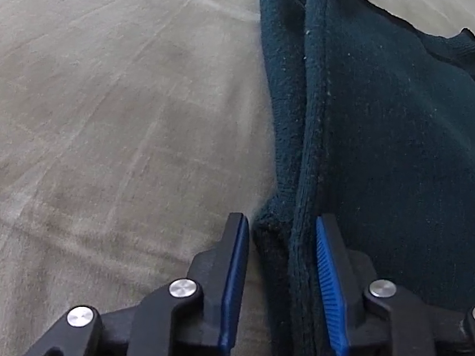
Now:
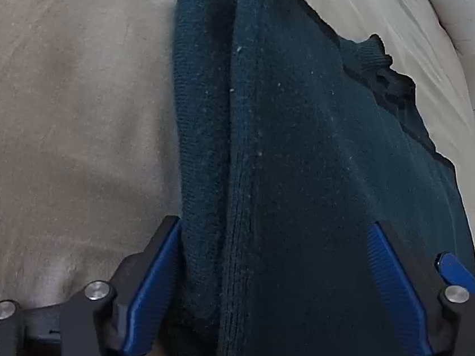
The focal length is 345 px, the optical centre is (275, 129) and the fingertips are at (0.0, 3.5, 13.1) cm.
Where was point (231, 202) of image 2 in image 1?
[306, 132]
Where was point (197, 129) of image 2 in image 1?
[280, 82]
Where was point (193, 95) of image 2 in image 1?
[275, 62]
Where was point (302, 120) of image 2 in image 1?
[376, 79]
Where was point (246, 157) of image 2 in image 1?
[317, 96]
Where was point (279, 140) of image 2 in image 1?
[356, 93]
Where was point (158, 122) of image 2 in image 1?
[257, 86]
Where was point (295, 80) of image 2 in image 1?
[364, 52]
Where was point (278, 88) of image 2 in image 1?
[348, 56]
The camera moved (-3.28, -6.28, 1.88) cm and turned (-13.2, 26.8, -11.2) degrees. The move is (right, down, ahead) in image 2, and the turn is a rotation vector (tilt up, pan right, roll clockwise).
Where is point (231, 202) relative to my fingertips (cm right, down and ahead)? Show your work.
Same point in image 1: (306, 132)
Lens distortion: small
With the camera's turn undone = (306, 132) rotated by (13.2, -26.8, 11.2) degrees = (144, 37)
Shift in y = 37 - 202 = -165 px
Pixels from centre = 37 - 129 = -92 px
Depth = (focal length * move down - pixels from centre * move ahead) / shift = (345 * (-6.28) - (-92) * 1.88) / (-165) = (-2166.6 - (-172.96)) / (-165) = -1993.64 / (-165) = 12.1 cm
Right of the camera = (x - centre x) * depth / focal length = (231 - 275) * 12.1 / 345 = -1.5 cm
Down from the camera = (y - centre y) * depth / focal length = (202 - 129) * 12.1 / 345 = 2.6 cm
From the fingertips = (right, down, depth) - fingertips = (-1.5, 2.6, 12.1) - (0.0, 3.5, 13.1) = (-1.5, -0.9, -1.0) cm
Would closing now pinch that exact spot? maybe
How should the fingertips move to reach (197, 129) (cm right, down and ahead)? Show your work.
Same point in image 1: (280, 82)
Lens distortion: small
With the camera's turn undone = (280, 82) rotated by (13.2, -26.8, 11.2) degrees = (122, -30)
Shift in y = -30 - 129 = -159 px
Pixels from centre = -30 - 129 = -159 px
Depth = (focal length * move down - pixels from centre * move ahead) / shift = (345 * (-6.28) - (-159) * 1.88) / (-159) = (-2166.6 - (-298.92)) / (-159) = -1867.68 / (-159) = 11.7 cm
Right of the camera = (x - centre x) * depth / focal length = (197 - 275) * 11.7 / 345 = -2.6 cm
Down from the camera = (y - centre y) * depth / focal length = (129 - 129) * 11.7 / 345 = 0.0 cm
From the fingertips = (right, down, depth) - fingertips = (-2.6, 0.0, 11.7) - (0.0, 3.5, 13.1) = (-2.6, -3.5, -1.4) cm
Would closing now pinch that exact spot? no
